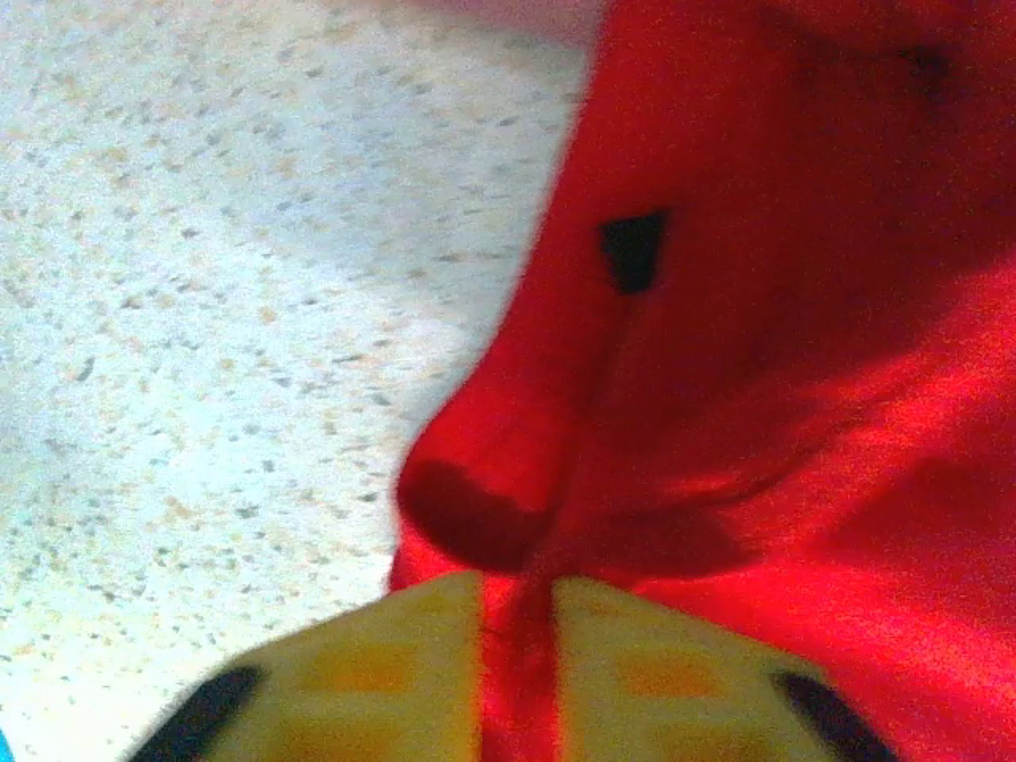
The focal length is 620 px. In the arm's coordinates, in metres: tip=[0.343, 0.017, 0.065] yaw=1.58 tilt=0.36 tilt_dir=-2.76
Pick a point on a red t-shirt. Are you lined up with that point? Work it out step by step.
Red t-shirt: pixel (794, 318)
Going straight down, the gripper lands at: (547, 497)
Gap right in the picture ≈ 0.050 m
Gap up in the picture ≈ 0.042 m
Picture right, in the arm's axes = (cos(yaw), sin(yaw)) = (cos(1.58), sin(1.58)) = (-0.009, 1.000)
Picture up, in the arm's axes = (-sin(yaw), cos(yaw)) = (-1.000, -0.009)
Move = gap right × picture right + gap up × picture up = 0.050 × (-0.009, 1.000) + 0.042 × (-1.000, -0.009) = (-0.042, 0.050) m
Target = tip + move = (0.343, 0.017) + (-0.042, 0.050) = (0.301, 0.067) m
Length of the move = √((-0.042)² + 0.050²) = 0.065 m
Lined up (within 0.02 m)? 0.065 ≥ 0.02, so no
